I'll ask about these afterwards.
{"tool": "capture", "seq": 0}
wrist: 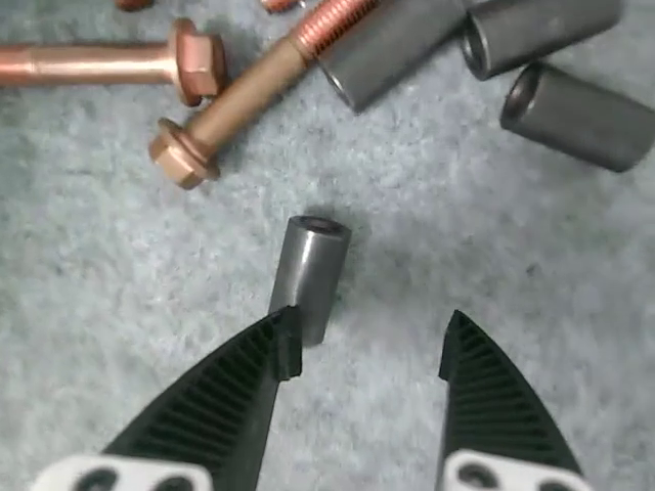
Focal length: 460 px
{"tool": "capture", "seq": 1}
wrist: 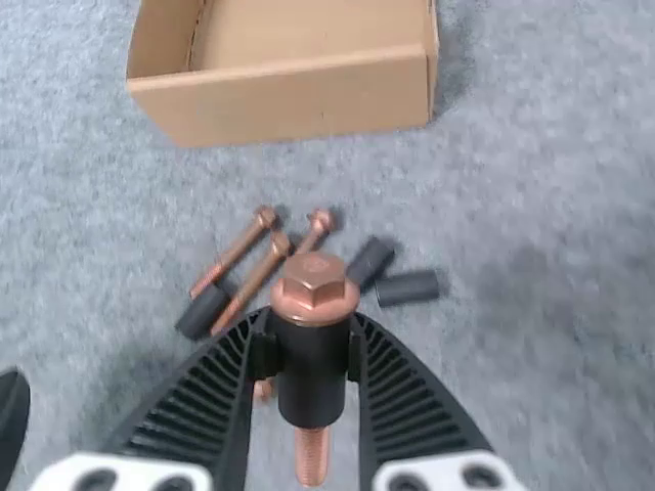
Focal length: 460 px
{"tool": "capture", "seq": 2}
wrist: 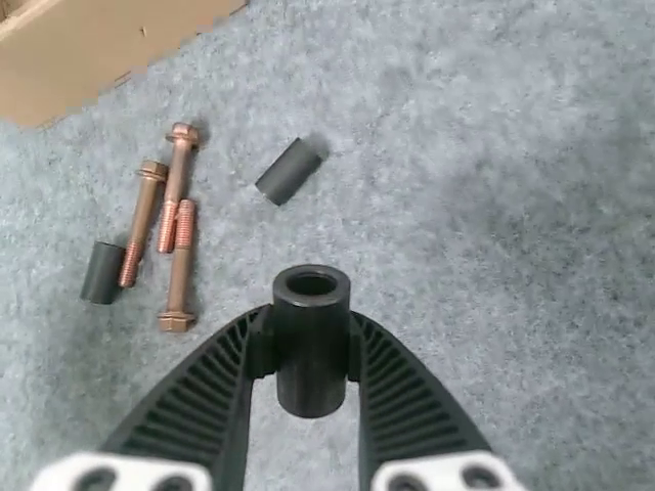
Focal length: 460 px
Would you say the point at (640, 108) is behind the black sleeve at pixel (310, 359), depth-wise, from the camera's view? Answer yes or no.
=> Yes.
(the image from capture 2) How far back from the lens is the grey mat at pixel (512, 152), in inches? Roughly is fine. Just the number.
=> 9
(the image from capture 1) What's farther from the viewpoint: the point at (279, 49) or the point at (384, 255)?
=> point at (279, 49)
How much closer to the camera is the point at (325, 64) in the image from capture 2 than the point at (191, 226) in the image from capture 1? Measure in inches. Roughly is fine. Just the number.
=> 2
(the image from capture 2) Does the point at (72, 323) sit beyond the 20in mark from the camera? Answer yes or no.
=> No.
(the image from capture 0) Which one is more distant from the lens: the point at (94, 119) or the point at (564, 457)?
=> point at (94, 119)
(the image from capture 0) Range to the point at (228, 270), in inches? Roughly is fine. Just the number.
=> 5
